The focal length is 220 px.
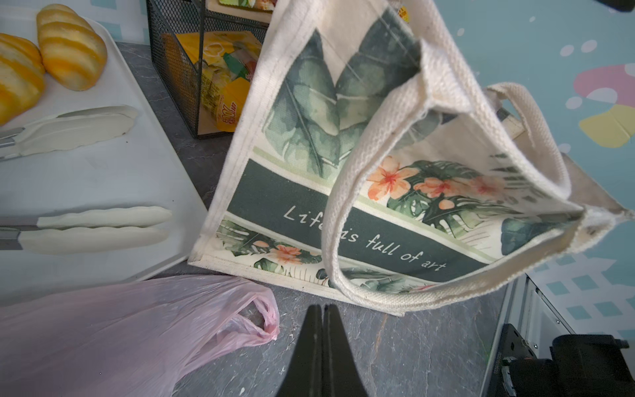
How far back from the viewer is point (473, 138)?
93 mm

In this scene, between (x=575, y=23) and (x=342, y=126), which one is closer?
(x=342, y=126)

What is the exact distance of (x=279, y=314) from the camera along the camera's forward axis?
25.5cm

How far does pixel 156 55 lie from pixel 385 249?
0.414 metres

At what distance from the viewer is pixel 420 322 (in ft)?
1.127

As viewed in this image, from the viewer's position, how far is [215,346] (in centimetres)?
21.2

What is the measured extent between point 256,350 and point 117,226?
0.173 meters

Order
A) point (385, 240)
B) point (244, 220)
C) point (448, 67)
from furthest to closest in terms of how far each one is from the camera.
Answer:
1. point (385, 240)
2. point (244, 220)
3. point (448, 67)

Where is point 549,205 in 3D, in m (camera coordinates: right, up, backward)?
(0.121, -0.007, -0.118)

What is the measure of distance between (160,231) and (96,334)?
0.086 meters

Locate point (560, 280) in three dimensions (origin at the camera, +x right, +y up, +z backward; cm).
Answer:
(56.9, -19.9, -52.8)

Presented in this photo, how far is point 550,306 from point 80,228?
0.872m

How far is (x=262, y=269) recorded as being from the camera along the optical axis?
0.214m

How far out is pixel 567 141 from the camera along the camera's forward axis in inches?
17.96

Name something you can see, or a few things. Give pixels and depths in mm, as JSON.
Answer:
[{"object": "canvas tote", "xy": [309, 206], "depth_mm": 143}, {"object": "pink plastic bag", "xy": [120, 327], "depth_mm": 190}, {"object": "tabletop", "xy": [412, 343], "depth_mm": 317}]

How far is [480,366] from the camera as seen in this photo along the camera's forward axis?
35.4cm

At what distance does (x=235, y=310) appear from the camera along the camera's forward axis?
0.226 metres

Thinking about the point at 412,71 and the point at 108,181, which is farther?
the point at 108,181
